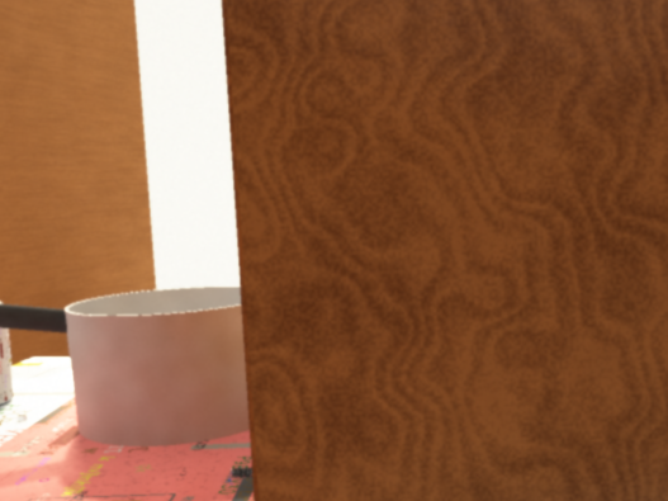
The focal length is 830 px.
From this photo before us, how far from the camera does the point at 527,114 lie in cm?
38.4

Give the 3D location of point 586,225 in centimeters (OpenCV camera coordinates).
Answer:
(11.8, -1.2, 38.8)

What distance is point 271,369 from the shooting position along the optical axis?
395 mm

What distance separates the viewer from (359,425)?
39.6 centimetres

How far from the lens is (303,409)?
1.299 feet

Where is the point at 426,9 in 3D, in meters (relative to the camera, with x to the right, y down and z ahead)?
(0.042, -0.110, 0.382)

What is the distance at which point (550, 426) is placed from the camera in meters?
0.395

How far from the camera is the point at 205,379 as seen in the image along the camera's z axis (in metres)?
0.719

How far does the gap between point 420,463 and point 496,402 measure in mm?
47

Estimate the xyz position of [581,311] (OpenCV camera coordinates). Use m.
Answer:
(0.117, 0.029, 0.391)

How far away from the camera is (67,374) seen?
104.3 cm

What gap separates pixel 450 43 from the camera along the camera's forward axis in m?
0.383

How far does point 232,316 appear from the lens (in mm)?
730
